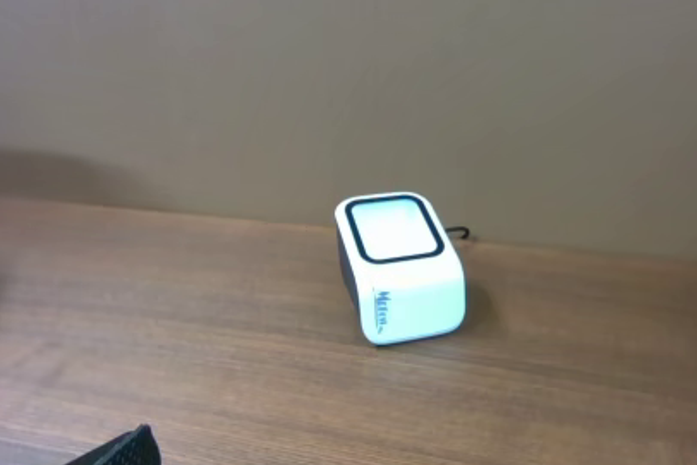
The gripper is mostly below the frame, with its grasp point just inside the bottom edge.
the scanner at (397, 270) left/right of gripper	Left.
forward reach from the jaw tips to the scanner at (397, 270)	32.5 centimeters.
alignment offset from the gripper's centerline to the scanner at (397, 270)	2.6 centimeters to the left; 12.2 centimeters down.
